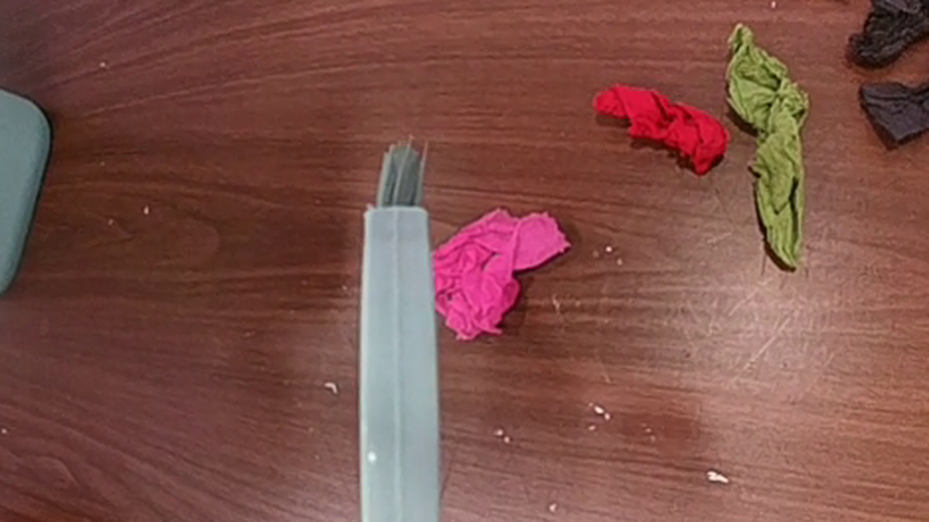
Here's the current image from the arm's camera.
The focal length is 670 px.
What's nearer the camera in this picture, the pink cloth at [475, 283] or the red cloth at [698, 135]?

the red cloth

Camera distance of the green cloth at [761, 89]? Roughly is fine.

approximately 25 cm

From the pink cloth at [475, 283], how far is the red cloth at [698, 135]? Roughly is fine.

approximately 12 cm

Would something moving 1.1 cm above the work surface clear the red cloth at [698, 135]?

nope

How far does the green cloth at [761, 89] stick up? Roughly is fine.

approximately 3 cm

